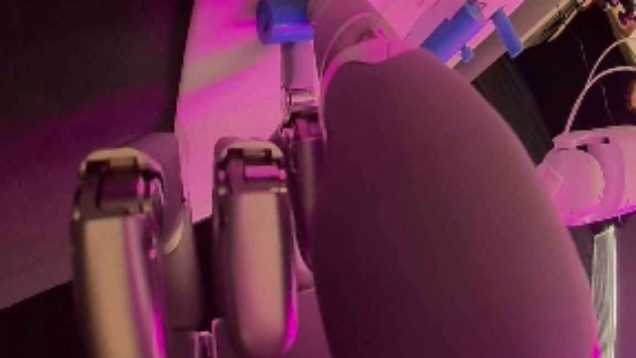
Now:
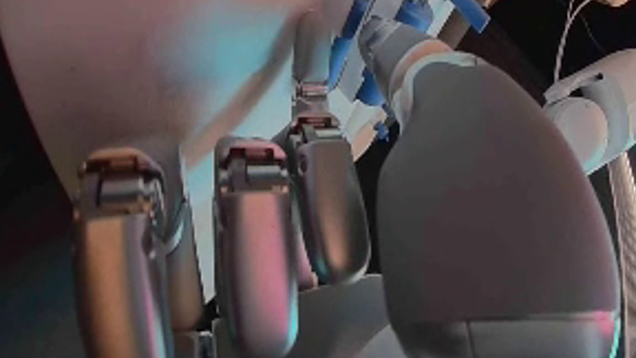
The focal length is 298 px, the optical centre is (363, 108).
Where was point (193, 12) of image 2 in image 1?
out of view
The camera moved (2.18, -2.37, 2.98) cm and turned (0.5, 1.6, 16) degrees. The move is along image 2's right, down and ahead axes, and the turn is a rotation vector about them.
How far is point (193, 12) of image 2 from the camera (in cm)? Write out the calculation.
Same point in image 1: out of view, so can't triangulate
Depth by eye ≈ 7.4 cm
